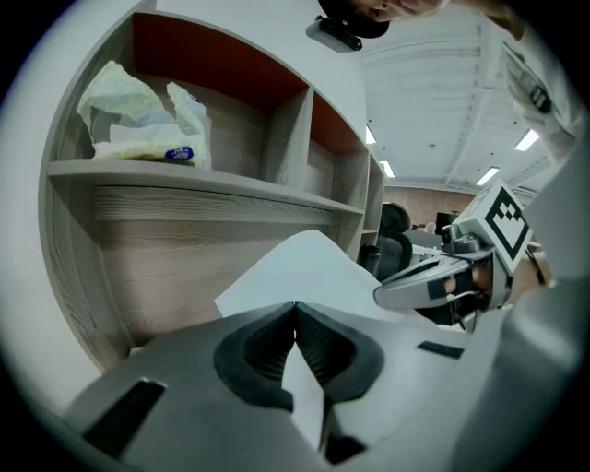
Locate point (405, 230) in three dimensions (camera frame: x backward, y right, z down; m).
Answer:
(-0.611, 0.571, -0.030)

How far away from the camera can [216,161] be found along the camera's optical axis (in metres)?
0.229

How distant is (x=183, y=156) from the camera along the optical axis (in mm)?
102

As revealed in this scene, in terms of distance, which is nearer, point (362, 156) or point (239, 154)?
point (239, 154)

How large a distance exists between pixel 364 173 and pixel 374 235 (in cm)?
32.1

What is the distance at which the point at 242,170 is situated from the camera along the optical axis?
0.270 metres

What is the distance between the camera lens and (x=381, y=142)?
94.20 inches

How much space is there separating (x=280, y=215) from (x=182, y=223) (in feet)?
0.697

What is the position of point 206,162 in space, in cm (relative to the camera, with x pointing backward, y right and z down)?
(-12.6, -9.5, -7.9)

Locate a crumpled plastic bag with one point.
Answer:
(138, 121)

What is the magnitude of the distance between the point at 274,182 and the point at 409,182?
5.292 meters

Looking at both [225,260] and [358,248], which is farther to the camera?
[358,248]

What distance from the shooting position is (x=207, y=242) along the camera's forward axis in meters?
0.243

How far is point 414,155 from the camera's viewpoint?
2392mm

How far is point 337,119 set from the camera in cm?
27.0

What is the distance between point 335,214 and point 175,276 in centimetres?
49.2

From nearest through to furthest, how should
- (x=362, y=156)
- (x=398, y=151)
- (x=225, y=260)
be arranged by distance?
(x=225, y=260) → (x=362, y=156) → (x=398, y=151)

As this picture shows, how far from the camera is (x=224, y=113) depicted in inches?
8.28
